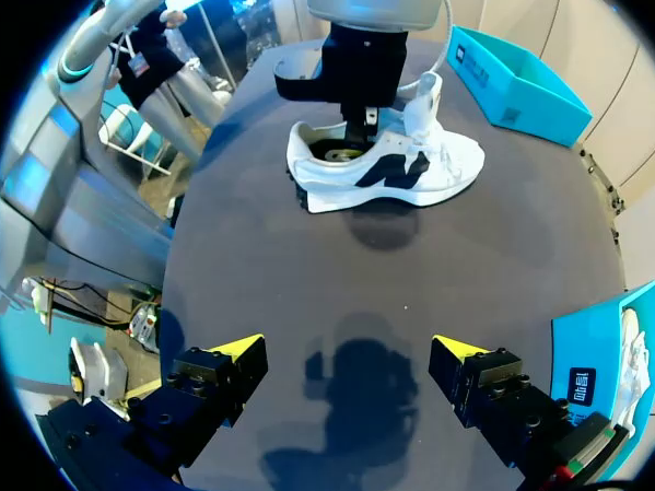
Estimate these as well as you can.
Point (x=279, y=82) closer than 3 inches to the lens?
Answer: no
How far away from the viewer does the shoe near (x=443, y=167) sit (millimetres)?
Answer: 267 millimetres
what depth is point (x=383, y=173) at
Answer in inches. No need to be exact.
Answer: 10 inches
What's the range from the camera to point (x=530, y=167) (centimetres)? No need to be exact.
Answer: 31 centimetres
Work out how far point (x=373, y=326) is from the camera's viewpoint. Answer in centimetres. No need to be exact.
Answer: 26 centimetres
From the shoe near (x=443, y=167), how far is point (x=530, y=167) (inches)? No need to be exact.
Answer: 10 inches
